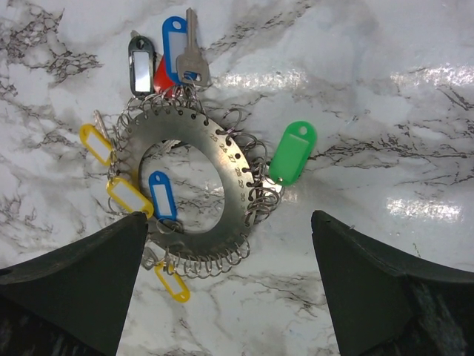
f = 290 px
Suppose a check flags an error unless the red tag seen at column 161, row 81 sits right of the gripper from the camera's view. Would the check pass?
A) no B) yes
A)
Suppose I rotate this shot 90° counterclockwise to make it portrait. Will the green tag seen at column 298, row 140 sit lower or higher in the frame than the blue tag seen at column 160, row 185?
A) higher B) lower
A)
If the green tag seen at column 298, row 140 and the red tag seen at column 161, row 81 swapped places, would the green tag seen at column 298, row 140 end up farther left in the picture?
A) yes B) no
A)
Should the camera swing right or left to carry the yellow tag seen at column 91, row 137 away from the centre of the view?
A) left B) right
B)
